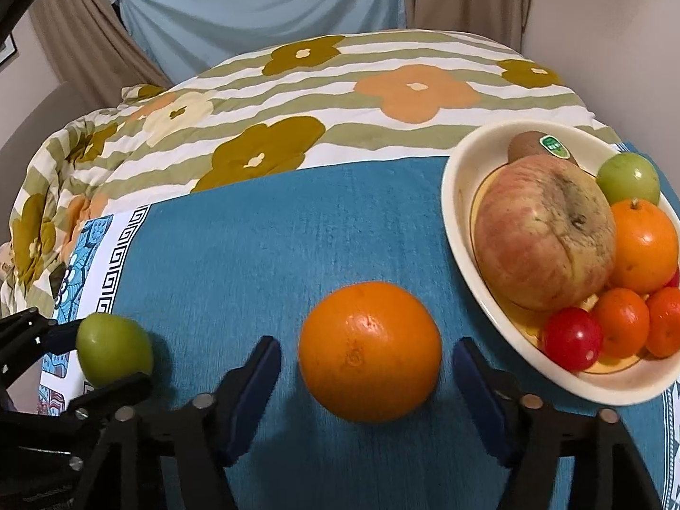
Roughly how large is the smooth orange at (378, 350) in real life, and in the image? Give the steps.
Physical span ~ 5.5 cm
Edges: (299, 365), (440, 340)
Span in pixels = sqrt((440 - 299)**2 + (365 - 340)**2) = 143 px
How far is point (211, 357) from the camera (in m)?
0.14
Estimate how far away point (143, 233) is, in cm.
20.3
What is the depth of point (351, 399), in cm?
9.6
